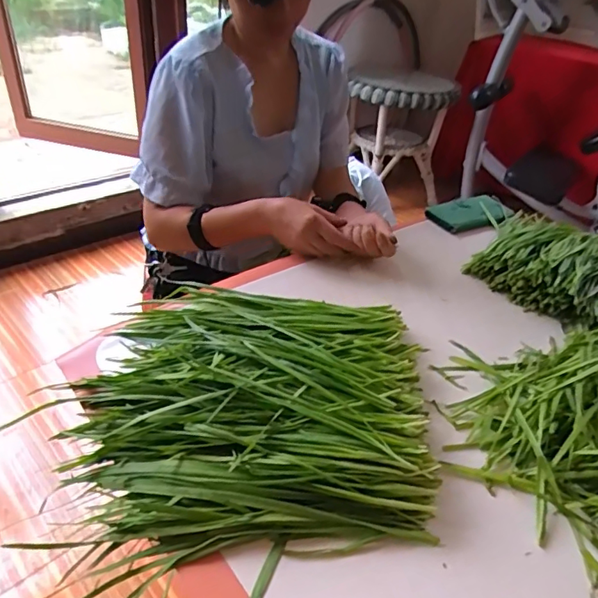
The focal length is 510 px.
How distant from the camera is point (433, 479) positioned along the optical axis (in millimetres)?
437

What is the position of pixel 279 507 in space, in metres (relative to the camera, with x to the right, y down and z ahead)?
(-0.016, 0.171, 0.415)

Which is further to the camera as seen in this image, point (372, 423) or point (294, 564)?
point (372, 423)

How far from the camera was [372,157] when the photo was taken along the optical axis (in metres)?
2.74

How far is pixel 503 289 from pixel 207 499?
1.742 ft

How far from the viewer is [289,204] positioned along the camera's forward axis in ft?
2.45

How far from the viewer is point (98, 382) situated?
52.0cm

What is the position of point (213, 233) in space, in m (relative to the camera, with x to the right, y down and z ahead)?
(-0.136, -0.105, 0.808)

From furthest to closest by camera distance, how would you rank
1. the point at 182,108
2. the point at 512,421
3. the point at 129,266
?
the point at 129,266 → the point at 182,108 → the point at 512,421

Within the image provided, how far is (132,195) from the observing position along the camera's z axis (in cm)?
212.7

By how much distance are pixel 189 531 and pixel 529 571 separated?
27.7cm

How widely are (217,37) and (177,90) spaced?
6.64 inches

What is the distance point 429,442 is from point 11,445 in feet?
3.83

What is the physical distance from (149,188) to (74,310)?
1.16 m

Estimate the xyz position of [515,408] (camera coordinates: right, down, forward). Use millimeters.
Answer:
(228, 115, 533)

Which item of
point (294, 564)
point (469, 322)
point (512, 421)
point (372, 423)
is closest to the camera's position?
point (294, 564)

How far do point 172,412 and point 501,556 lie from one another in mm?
308

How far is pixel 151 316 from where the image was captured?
2.045ft

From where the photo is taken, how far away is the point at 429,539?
421 mm

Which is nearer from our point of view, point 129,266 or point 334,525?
point 334,525

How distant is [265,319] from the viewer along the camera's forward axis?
1.972ft

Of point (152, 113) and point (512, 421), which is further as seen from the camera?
point (152, 113)

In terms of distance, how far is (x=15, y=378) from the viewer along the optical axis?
4.859 feet
